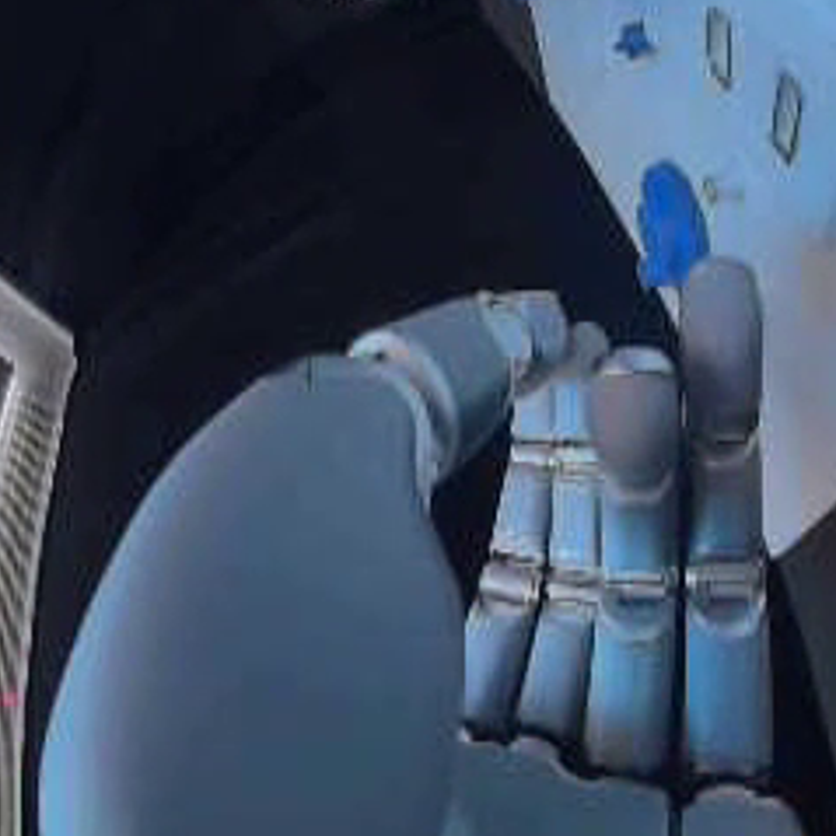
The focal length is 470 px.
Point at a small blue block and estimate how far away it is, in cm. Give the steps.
Position in the image: (669, 218)
Edges: (673, 166), (673, 285)
Size in pixels = 285 − 166 = 119 px
True size ≈ 5.1 cm
Depth = focal length × true size ÷ size in pixels = 470 × 5.1 ÷ 119 = 20.1 cm
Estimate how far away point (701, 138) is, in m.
0.17
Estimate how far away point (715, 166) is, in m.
0.17
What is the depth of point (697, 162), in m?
0.18
